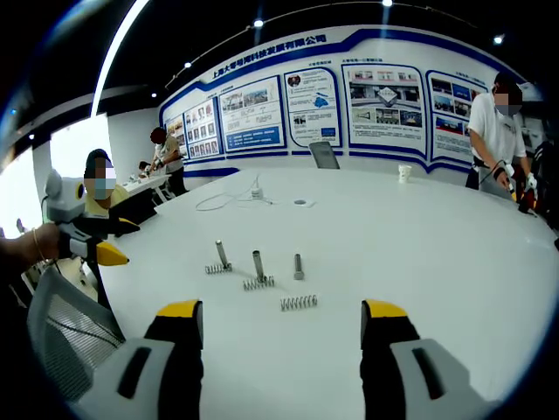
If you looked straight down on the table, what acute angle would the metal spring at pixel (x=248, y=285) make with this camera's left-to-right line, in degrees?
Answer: Around 8°
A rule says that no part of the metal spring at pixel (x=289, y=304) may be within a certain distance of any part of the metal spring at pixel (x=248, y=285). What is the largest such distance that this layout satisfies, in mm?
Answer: Around 38 mm
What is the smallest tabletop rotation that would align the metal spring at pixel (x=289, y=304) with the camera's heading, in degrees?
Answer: Around 86°
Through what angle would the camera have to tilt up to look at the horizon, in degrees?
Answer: Around 22°
